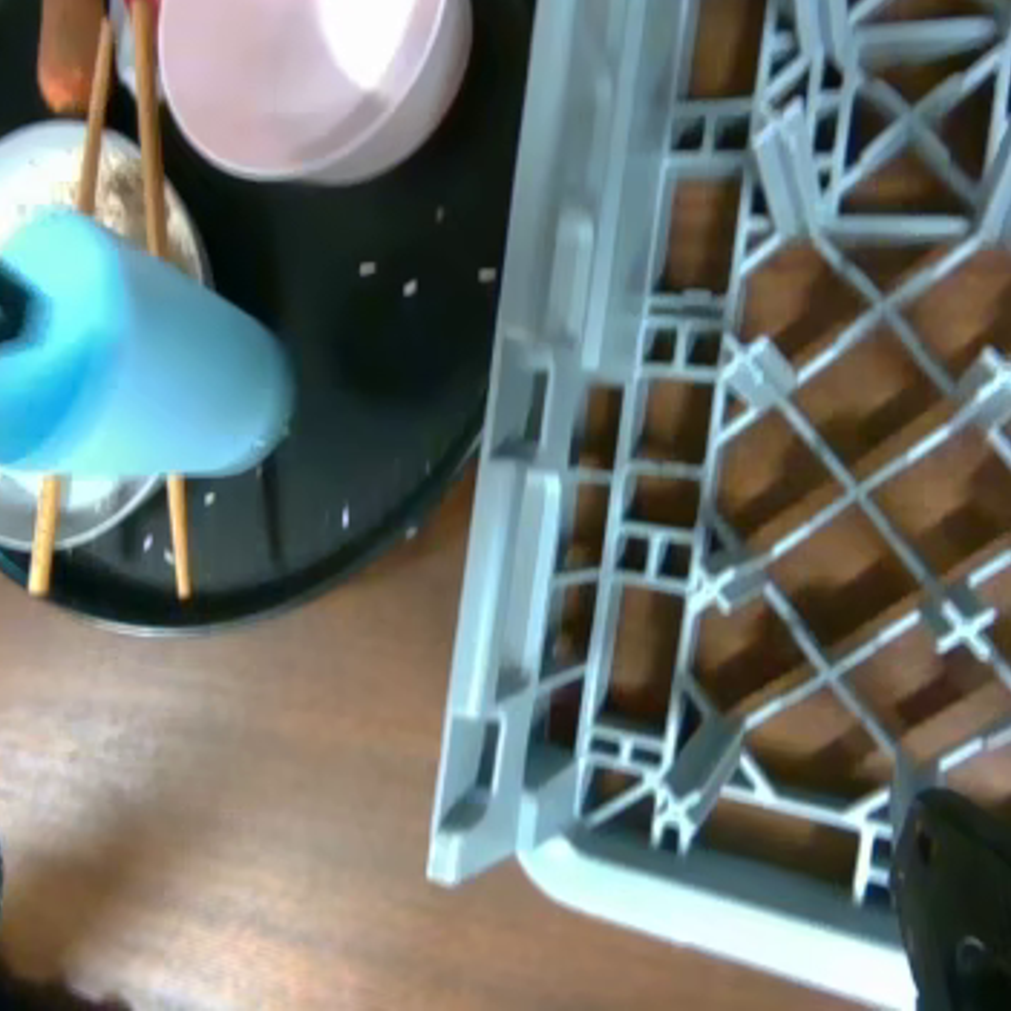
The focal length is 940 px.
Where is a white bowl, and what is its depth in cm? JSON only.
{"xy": [312, 59], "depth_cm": 37.1}
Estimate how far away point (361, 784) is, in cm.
36.0
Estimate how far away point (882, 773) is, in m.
0.279
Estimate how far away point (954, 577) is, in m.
0.270
